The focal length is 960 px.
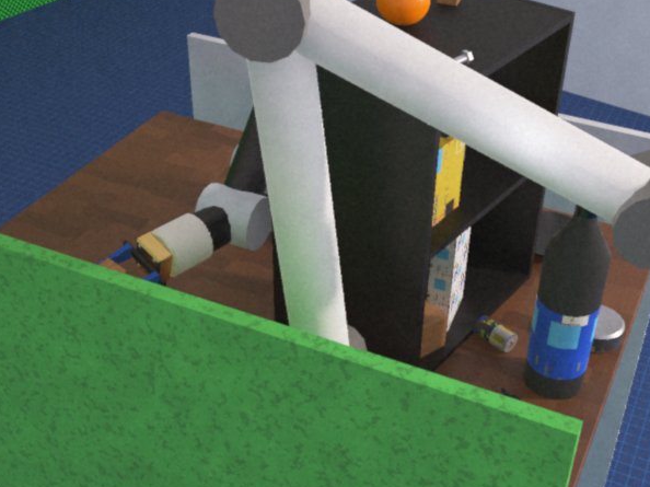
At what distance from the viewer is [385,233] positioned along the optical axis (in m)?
1.28

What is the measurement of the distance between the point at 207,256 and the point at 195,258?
2.6cm

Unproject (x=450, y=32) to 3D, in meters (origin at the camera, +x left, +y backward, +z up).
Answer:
(-0.168, -1.290, 0.283)

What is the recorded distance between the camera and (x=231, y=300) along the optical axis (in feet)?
5.13

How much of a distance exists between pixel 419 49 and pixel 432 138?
0.629 feet

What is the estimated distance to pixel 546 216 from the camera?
174.5 cm

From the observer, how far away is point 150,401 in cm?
112.0

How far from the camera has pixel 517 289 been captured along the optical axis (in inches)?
62.68

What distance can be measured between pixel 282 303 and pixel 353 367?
21.88 inches

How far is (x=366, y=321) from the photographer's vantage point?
4.541 feet

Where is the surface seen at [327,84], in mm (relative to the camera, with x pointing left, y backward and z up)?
(-4, -1223, 201)

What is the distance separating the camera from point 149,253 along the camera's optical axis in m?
1.38

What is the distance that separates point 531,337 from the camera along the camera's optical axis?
1.37 m

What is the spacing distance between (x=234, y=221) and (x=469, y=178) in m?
0.35

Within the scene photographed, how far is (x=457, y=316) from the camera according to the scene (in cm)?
151.7

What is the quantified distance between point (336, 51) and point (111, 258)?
55.6 centimetres

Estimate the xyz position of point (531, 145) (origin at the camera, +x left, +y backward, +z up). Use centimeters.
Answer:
(-21.3, -98.8, 10.2)

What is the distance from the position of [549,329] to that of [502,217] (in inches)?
12.50
